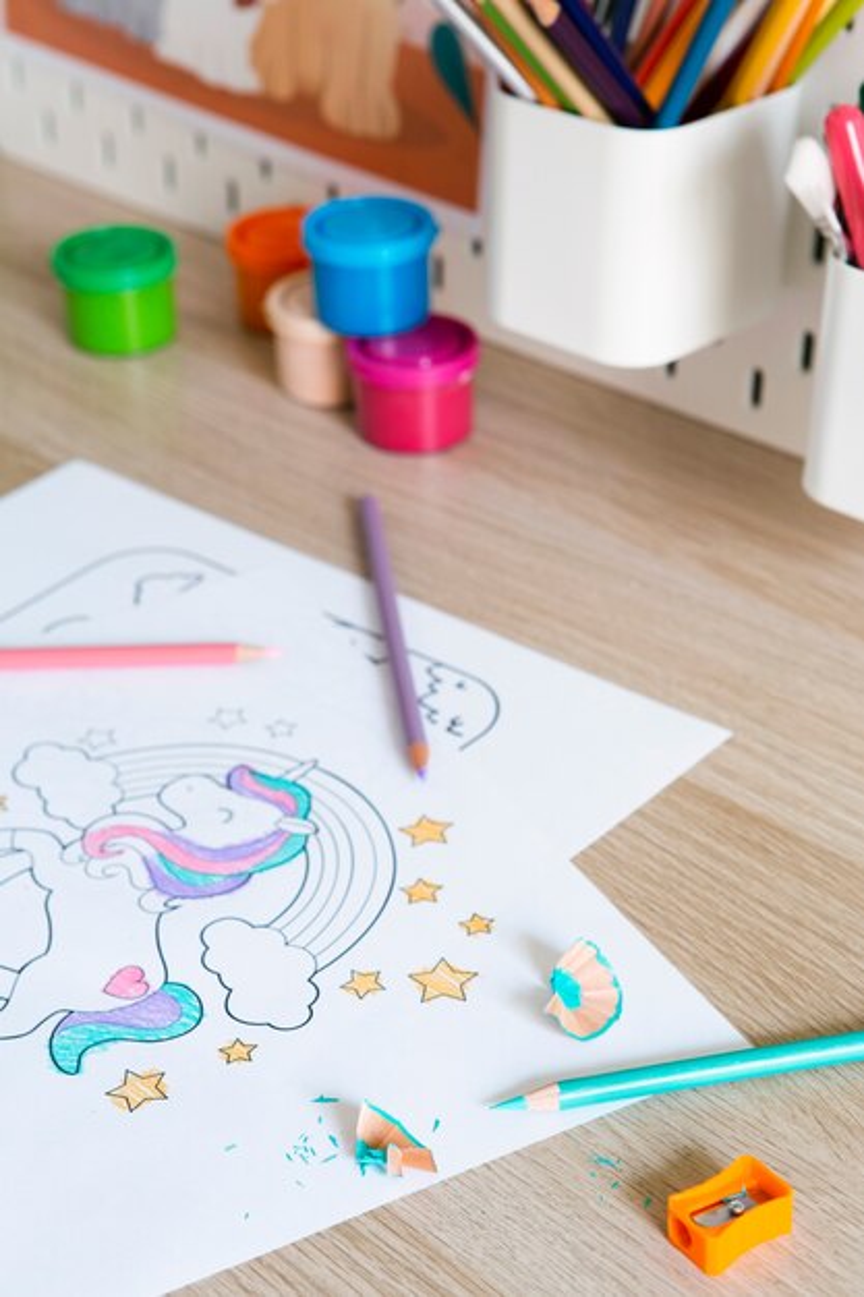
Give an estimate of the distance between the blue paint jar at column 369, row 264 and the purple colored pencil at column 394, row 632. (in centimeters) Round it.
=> 17 centimeters
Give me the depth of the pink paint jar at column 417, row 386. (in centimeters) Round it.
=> 121 centimeters
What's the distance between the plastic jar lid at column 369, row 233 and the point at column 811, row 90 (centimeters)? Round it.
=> 19 centimeters
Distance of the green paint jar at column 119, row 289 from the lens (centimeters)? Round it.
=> 128 centimeters
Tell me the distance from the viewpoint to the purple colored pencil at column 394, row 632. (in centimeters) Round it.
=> 111 centimeters
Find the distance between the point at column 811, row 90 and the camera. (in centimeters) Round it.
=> 115 centimeters
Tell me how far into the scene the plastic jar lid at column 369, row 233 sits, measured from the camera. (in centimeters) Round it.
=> 122 centimeters
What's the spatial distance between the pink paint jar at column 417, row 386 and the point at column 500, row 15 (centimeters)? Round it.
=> 18 centimeters
